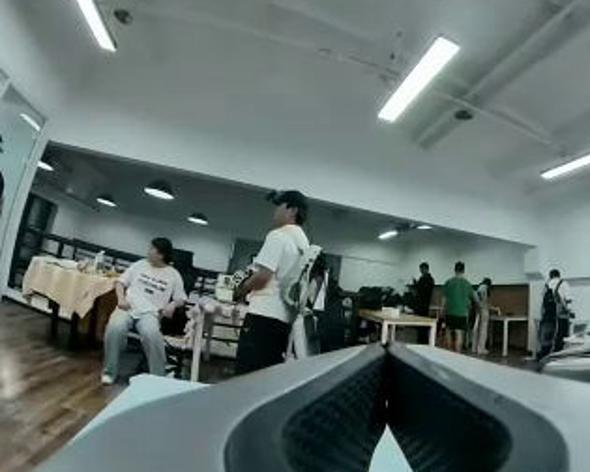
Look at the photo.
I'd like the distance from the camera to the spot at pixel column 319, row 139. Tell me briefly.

Estimated at 12 feet.

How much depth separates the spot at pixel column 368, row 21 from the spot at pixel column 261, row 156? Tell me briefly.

Just about 4 feet.

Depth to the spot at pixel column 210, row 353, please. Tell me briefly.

Estimated at 11 feet.

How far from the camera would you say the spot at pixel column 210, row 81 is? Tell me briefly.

The depth is 12 feet.

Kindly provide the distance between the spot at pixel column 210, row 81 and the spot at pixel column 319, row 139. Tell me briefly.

I get 6 feet.

